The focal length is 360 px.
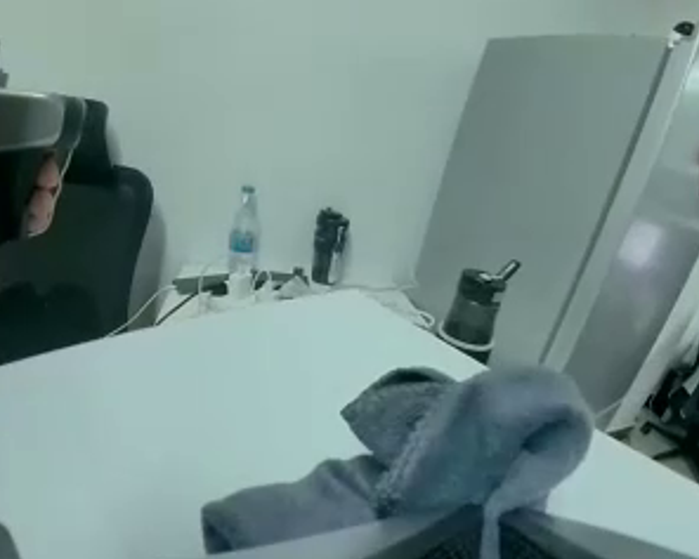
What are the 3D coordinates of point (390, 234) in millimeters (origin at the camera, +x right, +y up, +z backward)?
(117, 133, -1070)

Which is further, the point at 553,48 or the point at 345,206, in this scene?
the point at 345,206

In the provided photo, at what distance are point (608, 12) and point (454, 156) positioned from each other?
2.598 ft

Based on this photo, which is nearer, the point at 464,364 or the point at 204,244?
the point at 464,364

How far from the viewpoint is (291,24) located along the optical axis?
0.827 m

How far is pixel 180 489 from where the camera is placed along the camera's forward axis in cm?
13.9

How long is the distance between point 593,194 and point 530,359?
341 millimetres

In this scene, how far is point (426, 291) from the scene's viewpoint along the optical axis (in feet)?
3.172

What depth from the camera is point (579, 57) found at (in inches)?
21.40

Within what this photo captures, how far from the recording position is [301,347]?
0.782 ft

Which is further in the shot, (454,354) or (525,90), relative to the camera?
(525,90)

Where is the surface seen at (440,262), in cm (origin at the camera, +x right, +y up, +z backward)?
(23.0, 4.6, -91.5)

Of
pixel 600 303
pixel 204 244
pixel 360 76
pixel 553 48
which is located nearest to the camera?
pixel 600 303

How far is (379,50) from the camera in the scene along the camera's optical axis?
874 mm

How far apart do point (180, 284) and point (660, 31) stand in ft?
5.696

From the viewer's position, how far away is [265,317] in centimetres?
26.8

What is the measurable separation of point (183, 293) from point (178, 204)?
244 millimetres

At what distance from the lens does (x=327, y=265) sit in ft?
3.278

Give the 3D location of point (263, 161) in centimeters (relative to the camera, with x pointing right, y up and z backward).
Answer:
(-22.4, 29.3, -94.7)

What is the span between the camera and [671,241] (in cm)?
52.4

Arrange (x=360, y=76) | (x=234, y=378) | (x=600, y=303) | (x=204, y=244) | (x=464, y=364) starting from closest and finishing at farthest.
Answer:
(x=234, y=378) → (x=464, y=364) → (x=600, y=303) → (x=360, y=76) → (x=204, y=244)

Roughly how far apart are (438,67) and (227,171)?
0.598 meters

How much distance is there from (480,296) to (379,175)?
2.045 ft
